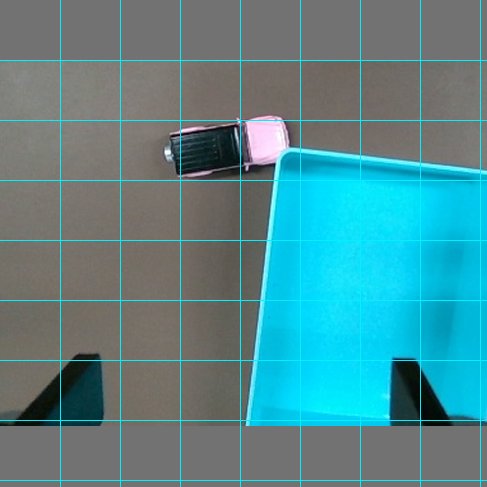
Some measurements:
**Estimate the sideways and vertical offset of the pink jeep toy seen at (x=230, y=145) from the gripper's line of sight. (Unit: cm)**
4.3 cm left, 6.2 cm up

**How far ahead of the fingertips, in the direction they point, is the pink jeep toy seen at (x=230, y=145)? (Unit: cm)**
37.3 cm

